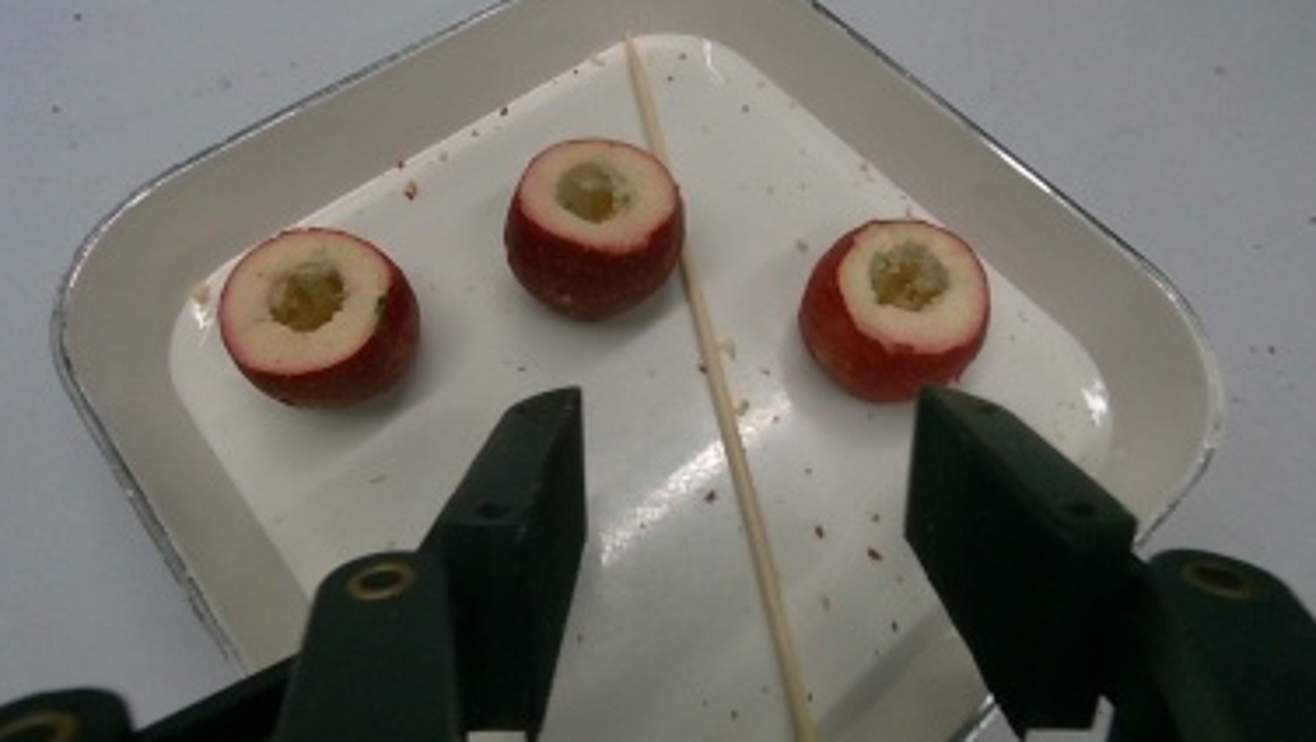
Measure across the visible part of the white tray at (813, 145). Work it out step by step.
True span ≈ 15.2 cm
Edge pixels: (298, 110), (977, 716)
Span in the image = √((977 − 298)² + (716 − 110)²) = 910 px
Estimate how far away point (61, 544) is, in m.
0.122
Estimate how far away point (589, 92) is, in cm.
16.4
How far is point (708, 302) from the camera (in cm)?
14.3
